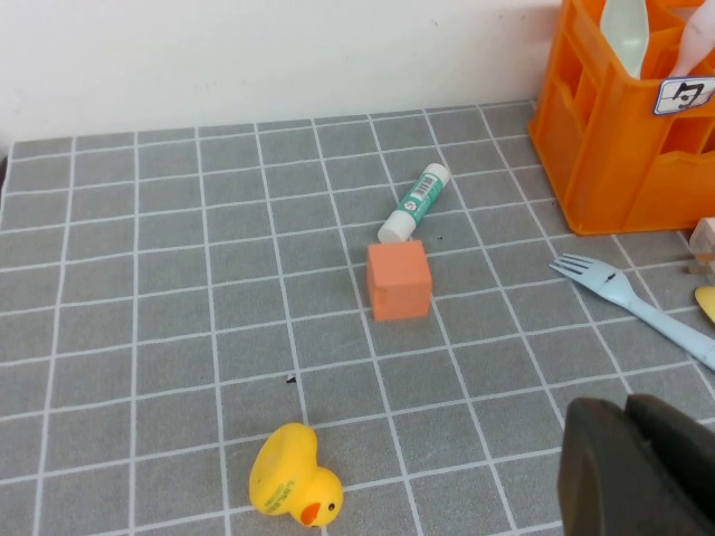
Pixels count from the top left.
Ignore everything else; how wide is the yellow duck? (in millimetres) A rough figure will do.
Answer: 48 mm
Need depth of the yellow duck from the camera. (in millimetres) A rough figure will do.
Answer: 337 mm
